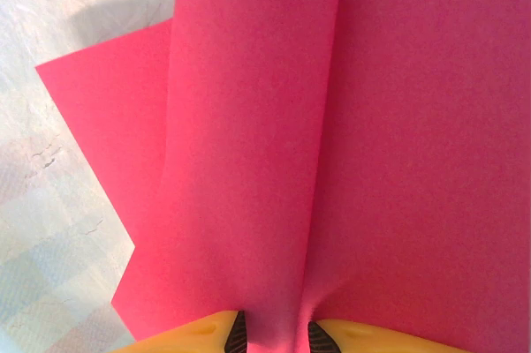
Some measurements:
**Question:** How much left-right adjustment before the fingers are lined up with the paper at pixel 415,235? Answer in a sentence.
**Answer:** The sideways correction needed to align the end effector with the paper at pixel 415,235 is 2.4 cm right.

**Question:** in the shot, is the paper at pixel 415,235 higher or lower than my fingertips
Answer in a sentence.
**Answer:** The paper at pixel 415,235 is higher in the shot.

